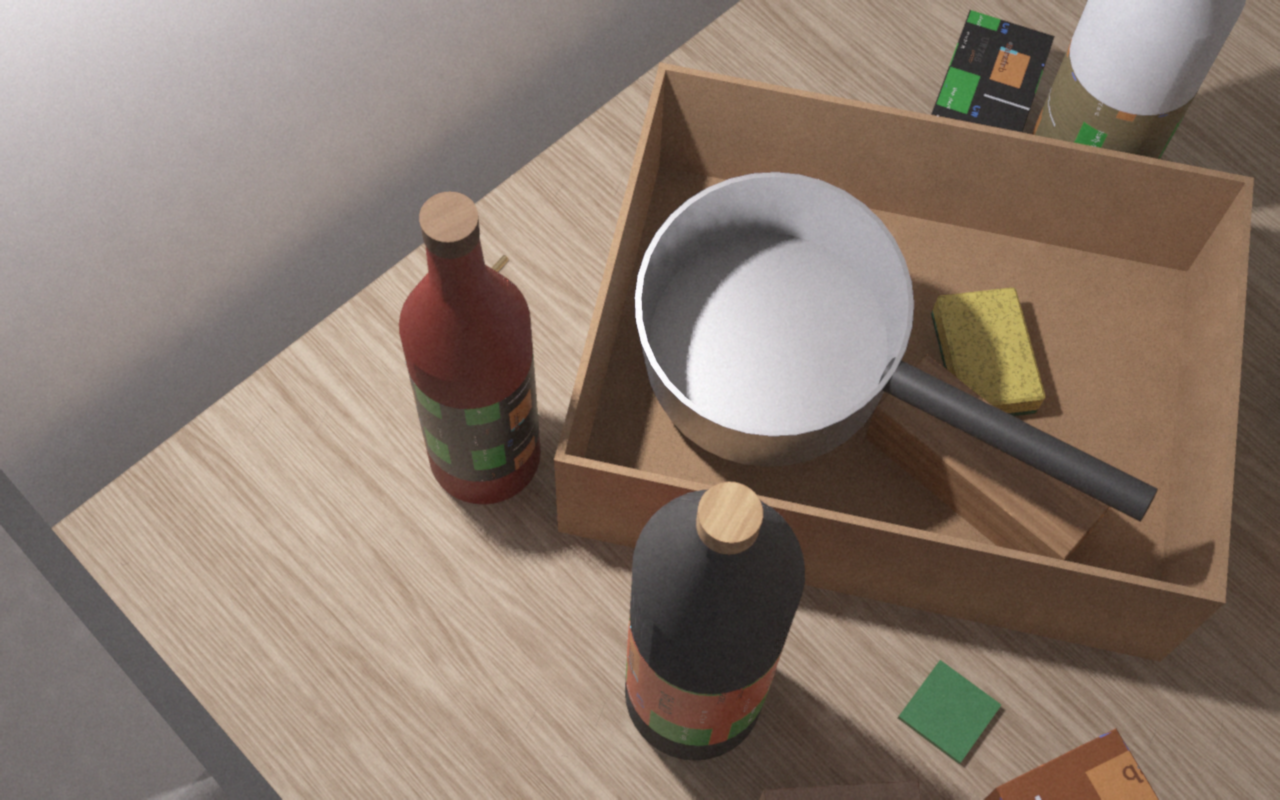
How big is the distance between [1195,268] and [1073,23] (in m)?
0.24

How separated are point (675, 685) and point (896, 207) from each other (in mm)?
456

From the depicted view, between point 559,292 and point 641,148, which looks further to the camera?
point 559,292

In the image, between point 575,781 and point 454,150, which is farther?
point 454,150

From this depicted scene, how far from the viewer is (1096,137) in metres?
1.08

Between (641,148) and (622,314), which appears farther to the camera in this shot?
(622,314)

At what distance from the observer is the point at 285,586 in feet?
3.48

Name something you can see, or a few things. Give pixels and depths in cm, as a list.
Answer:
- pot [808,335]: 108.8 cm
- block [984,478]: 104.6 cm

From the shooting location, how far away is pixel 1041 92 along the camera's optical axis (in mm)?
1245

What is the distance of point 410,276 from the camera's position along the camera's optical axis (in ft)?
3.81

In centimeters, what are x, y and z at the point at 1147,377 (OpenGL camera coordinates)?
(35.4, 1.6, -113.8)

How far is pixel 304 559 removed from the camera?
1.07m

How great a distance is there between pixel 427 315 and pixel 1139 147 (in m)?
0.50

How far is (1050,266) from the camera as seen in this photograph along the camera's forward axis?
1175mm

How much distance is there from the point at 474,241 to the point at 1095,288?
0.53 meters

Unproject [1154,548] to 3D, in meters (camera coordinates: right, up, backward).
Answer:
(0.342, -0.099, -1.084)

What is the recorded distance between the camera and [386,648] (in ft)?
3.43

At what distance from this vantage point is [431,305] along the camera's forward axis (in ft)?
2.93
